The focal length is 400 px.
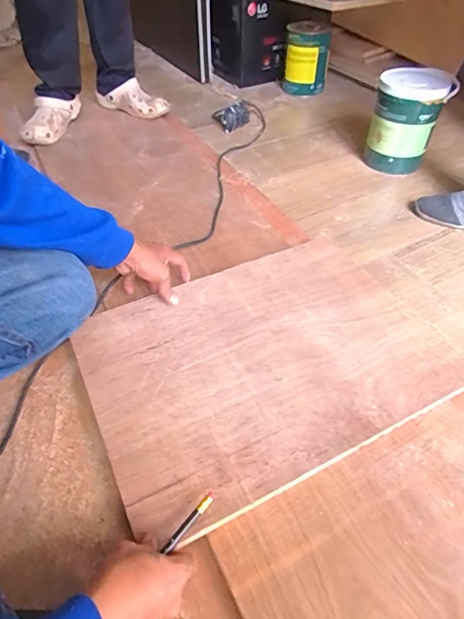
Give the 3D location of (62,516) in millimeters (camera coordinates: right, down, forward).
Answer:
(-213, 261, 495)

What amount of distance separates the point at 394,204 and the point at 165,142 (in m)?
0.691

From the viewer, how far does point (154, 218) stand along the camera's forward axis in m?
0.946

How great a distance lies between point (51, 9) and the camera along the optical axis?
1.053 m

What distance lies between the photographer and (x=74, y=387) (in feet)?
2.061

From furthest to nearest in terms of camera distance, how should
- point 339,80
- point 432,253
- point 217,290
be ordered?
point 339,80, point 432,253, point 217,290

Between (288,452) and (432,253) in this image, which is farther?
(432,253)

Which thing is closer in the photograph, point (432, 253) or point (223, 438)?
point (223, 438)

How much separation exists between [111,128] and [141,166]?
1.003 feet

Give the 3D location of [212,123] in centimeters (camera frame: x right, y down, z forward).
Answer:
(-6.7, -63.4, 138.6)

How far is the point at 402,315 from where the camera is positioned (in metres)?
0.693

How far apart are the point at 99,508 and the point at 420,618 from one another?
38.4 cm

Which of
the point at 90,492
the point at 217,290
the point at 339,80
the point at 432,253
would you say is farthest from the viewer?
the point at 339,80

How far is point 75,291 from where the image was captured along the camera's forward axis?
0.466m

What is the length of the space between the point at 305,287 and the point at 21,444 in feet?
1.719

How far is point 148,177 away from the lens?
1.071 metres

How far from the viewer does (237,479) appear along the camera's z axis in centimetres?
50.1

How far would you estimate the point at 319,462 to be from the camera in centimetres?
51.6

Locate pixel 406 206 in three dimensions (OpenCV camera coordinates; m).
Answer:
(0.437, -0.259, 1.018)

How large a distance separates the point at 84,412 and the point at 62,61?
1039 mm

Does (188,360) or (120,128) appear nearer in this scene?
(188,360)

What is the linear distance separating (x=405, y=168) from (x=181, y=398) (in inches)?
36.98

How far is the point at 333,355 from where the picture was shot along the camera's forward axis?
0.633 metres
